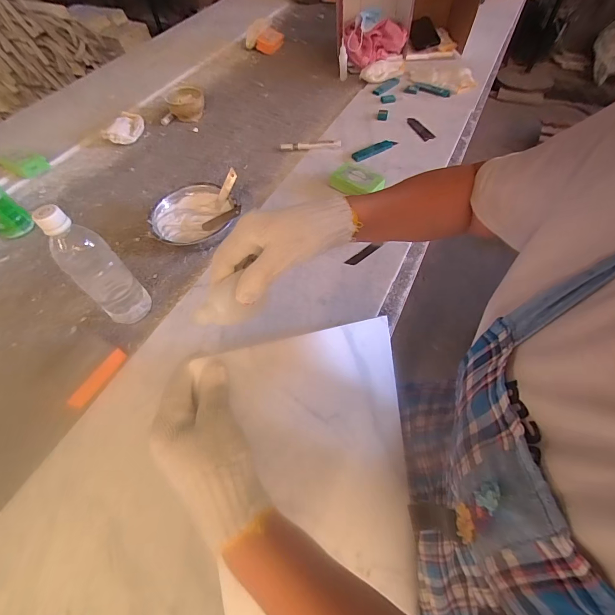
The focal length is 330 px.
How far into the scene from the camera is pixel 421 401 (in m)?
0.52

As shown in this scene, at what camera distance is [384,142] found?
29.88 inches

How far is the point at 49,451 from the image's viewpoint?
1.381 feet

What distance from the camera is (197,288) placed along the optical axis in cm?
55.0

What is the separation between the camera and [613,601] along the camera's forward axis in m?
0.15

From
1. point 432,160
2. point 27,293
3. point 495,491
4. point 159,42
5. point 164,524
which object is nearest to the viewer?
point 495,491

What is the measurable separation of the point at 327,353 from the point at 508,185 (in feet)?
0.84

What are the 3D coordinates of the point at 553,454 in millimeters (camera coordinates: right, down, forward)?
(146, 87, 194)

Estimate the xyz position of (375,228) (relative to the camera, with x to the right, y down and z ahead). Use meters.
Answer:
(0.074, -0.086, 0.355)

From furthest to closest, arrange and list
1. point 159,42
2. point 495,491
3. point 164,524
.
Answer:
1. point 159,42
2. point 164,524
3. point 495,491

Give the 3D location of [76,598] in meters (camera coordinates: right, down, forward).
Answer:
(-0.239, 0.300, 0.339)

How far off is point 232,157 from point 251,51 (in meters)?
0.57

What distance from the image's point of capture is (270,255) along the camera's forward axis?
29.1 cm

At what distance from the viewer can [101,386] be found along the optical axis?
0.46 metres

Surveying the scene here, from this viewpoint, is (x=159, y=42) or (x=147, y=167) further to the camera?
(x=159, y=42)

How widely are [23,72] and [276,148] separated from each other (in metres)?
2.25

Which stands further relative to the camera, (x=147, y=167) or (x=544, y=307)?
(x=147, y=167)

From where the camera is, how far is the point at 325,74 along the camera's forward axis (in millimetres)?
980

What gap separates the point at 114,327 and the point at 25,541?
27.2cm

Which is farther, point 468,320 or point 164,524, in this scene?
point 468,320

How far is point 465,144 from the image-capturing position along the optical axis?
777mm

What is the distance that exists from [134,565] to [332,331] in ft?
1.09

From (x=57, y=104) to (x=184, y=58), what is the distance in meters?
0.50
